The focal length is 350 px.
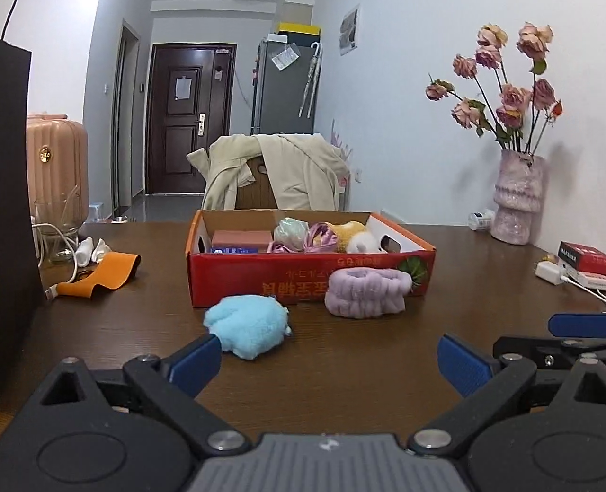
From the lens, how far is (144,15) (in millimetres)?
3321

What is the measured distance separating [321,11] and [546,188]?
3.065m

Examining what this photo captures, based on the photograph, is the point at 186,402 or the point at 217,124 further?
the point at 217,124

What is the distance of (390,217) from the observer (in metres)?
1.699

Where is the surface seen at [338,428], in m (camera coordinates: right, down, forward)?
(0.025, 0.142, 0.249)

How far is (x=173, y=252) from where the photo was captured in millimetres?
585

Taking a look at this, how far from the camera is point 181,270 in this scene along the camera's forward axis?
20.25 inches

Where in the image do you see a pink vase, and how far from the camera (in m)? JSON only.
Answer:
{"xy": [520, 200], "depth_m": 0.751}

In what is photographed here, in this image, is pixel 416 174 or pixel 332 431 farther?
pixel 416 174

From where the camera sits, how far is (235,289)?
1.358ft

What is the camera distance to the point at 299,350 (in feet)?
1.144

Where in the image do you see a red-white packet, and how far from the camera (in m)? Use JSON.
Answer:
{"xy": [586, 261], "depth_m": 0.539}

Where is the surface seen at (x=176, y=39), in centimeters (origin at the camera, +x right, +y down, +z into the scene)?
(-175.2, -277.4, 396.5)

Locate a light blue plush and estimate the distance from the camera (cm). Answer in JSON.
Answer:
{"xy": [250, 325], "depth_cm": 33.0}

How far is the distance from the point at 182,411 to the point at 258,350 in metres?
0.262

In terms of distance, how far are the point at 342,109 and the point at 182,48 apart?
3062mm

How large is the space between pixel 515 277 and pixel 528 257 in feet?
0.545

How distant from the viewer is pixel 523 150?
0.783 metres

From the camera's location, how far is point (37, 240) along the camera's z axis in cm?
46.1

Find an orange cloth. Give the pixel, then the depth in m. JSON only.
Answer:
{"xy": [103, 273], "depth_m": 0.454}

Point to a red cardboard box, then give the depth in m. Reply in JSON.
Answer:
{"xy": [309, 283], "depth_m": 0.432}

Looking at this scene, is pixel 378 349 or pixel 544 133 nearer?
pixel 378 349

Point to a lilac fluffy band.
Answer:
(367, 292)
